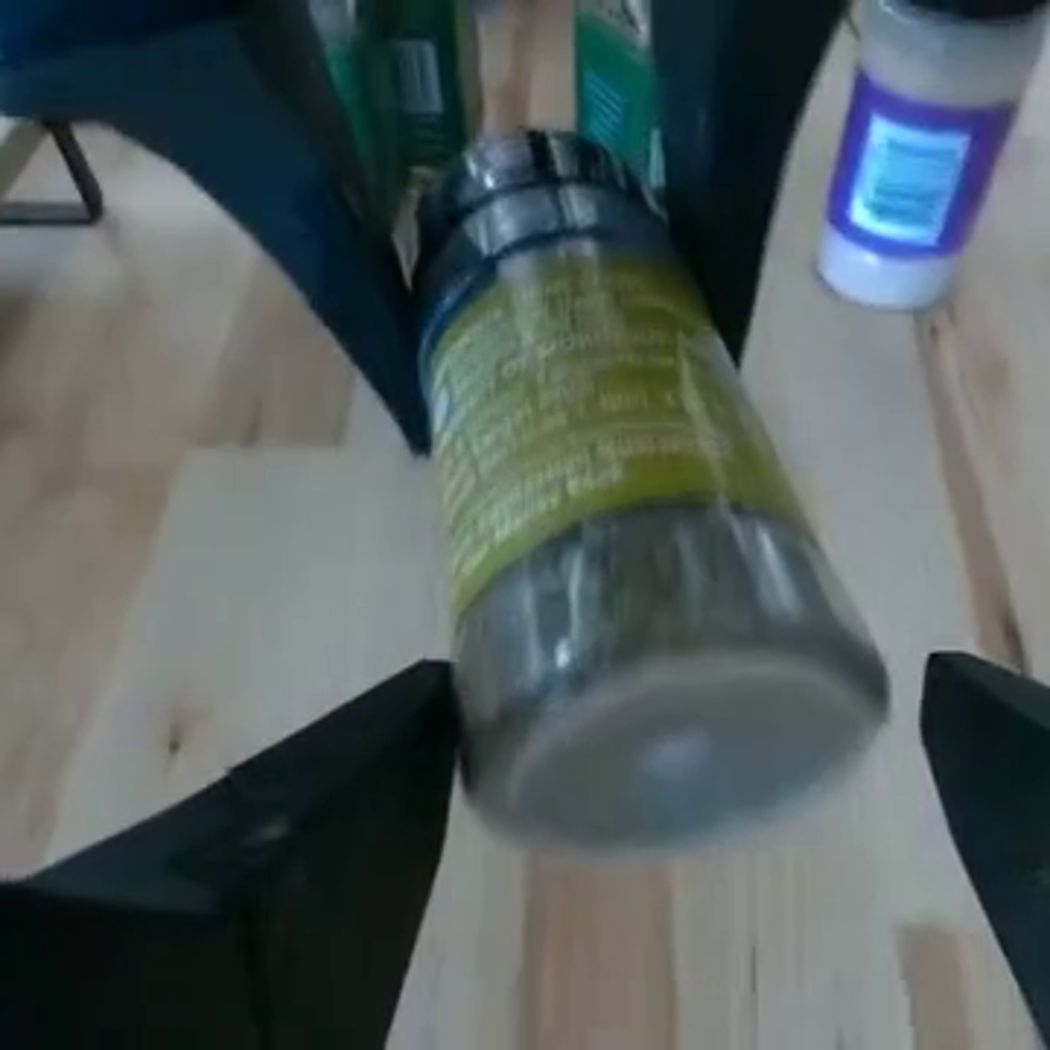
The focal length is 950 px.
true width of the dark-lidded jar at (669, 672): 3.8cm
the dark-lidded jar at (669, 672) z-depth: 8.2cm
